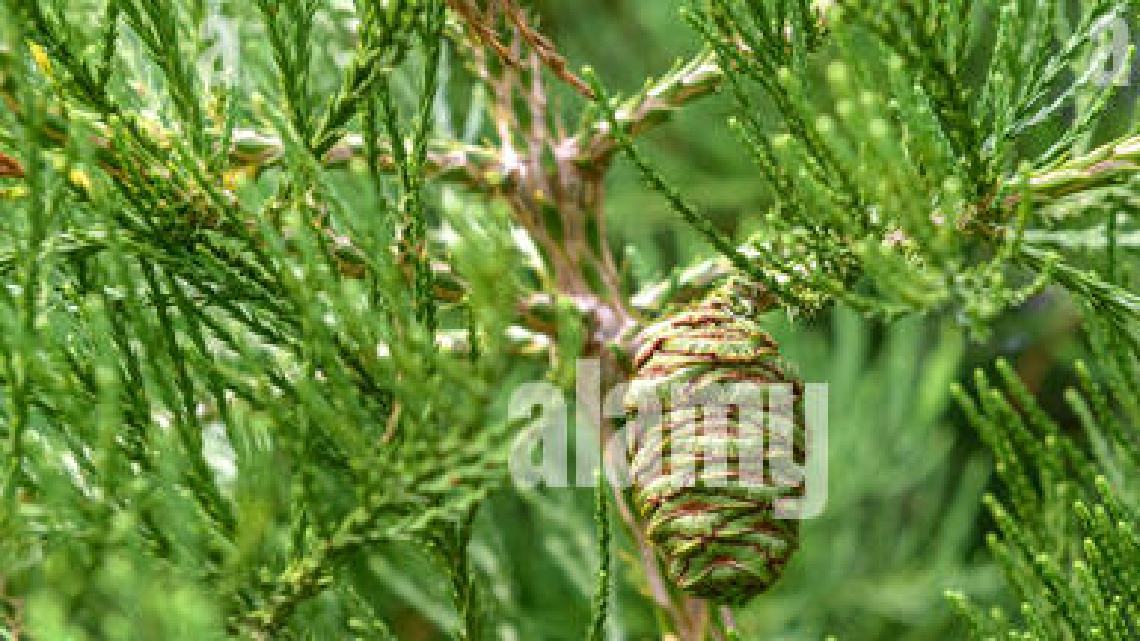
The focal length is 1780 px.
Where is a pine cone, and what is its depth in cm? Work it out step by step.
Location: (716, 446)
Endpoints: (705, 298), (728, 600)
Size in pixels = √((728 − 705)² + (600 − 298)²) = 303 px
True size ≈ 5.4 cm
Depth = focal length × true size ÷ size in pixels = 1780 × 5.4 ÷ 303 = 31.7 cm
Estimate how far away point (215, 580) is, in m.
0.276
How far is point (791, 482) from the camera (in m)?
0.318
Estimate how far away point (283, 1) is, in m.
0.314
